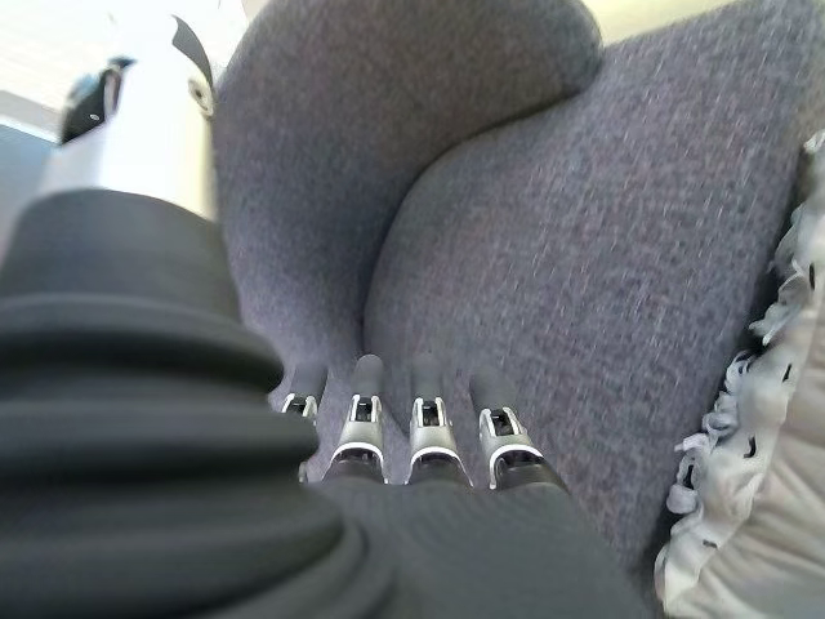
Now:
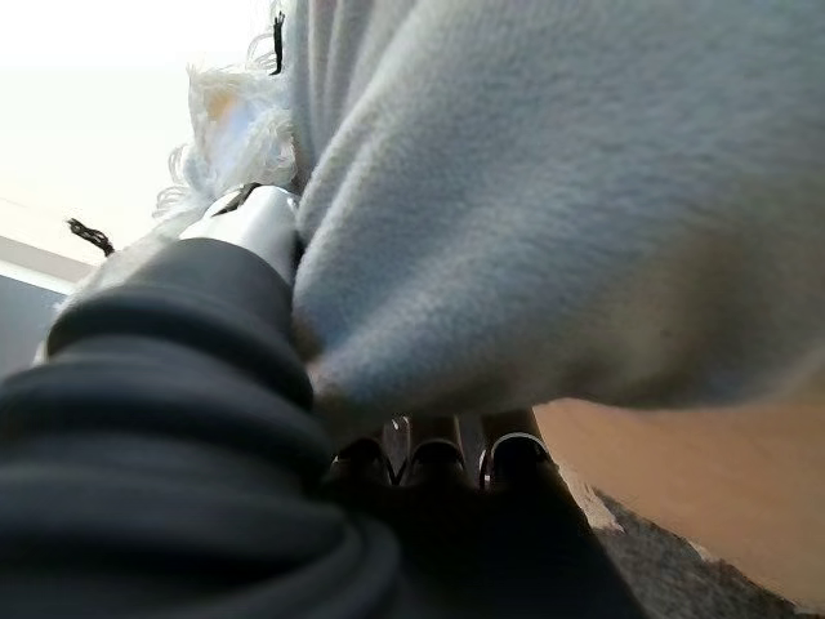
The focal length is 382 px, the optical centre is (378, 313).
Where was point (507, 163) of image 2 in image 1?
out of view
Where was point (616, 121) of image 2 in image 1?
out of view
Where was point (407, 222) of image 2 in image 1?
out of view
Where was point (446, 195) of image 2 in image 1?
out of view
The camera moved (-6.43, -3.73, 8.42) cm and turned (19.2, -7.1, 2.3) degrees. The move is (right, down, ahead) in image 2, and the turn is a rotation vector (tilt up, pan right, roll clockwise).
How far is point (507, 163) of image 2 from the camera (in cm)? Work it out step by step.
In image 1: out of view, so can't triangulate
Estimated depth ≈ 6.0 cm
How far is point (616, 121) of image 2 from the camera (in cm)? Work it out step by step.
In image 1: out of view, so can't triangulate
Estimated depth ≈ 5.3 cm
